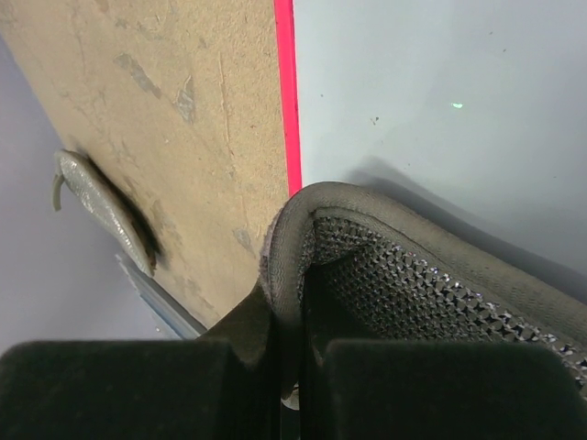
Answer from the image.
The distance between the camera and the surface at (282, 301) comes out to 9.5 cm.
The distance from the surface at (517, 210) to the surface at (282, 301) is 5.5 cm.
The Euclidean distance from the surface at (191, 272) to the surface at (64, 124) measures 19.6 cm.
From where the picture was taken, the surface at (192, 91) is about 15.9 cm away.
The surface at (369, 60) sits 8.9 cm from the camera.
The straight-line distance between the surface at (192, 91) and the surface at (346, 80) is 8.4 cm.
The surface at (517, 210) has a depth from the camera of 8.2 cm.
